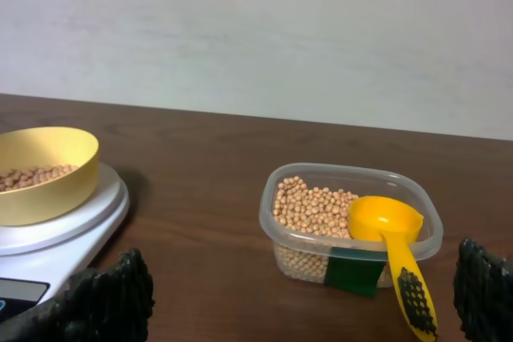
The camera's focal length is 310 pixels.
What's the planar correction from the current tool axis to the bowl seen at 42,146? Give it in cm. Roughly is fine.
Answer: Left 27 cm, then down 4 cm.
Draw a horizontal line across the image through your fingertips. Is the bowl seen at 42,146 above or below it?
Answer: Above.
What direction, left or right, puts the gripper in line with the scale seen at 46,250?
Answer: Left.
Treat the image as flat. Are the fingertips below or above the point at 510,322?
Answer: Above.
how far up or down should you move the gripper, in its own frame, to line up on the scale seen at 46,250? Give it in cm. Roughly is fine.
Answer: Down 11 cm.
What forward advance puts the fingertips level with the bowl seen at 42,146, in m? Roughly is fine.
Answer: 0.23 m.
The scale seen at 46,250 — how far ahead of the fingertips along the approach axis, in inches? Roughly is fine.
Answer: 6 in.
